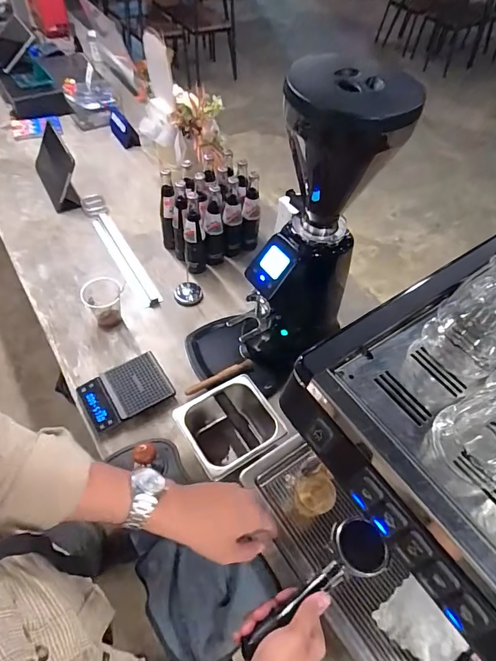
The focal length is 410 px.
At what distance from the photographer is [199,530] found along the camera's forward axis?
1.594 ft

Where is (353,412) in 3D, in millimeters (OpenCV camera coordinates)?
(98, 75, 376)

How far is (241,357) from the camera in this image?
39.61 inches

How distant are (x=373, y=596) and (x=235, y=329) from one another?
606mm

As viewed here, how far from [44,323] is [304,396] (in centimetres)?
85.4

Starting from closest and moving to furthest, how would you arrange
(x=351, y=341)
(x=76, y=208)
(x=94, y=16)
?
(x=351, y=341), (x=76, y=208), (x=94, y=16)

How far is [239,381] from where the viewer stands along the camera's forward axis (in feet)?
2.798

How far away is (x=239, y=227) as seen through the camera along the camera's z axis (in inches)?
45.48

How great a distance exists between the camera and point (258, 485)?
0.648 metres

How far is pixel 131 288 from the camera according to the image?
43.64 inches

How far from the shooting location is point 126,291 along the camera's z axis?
1.065 m

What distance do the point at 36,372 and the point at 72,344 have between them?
1.127 m

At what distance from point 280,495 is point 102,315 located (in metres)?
0.628

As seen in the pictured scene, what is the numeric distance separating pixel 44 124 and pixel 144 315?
97.6 centimetres

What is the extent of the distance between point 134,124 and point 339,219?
3.715 feet

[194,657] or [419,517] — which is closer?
[419,517]

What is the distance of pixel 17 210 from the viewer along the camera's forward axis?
4.286 feet

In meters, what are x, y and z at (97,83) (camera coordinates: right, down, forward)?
(-0.626, -1.028, 1.698)

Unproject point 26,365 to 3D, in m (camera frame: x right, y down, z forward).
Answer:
(-1.074, 0.171, 1.977)

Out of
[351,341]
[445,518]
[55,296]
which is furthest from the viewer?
[55,296]

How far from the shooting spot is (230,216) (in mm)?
1118

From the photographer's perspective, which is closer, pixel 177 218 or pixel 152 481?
pixel 152 481

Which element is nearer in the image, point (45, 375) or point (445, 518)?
point (445, 518)
